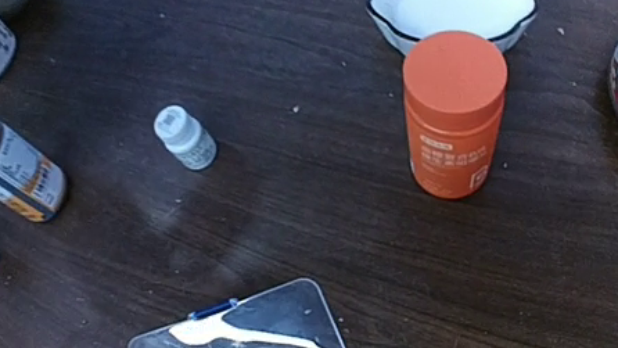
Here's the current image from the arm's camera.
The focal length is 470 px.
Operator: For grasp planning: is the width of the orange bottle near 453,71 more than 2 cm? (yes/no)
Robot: yes
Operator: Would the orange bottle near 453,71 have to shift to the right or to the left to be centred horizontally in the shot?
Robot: left
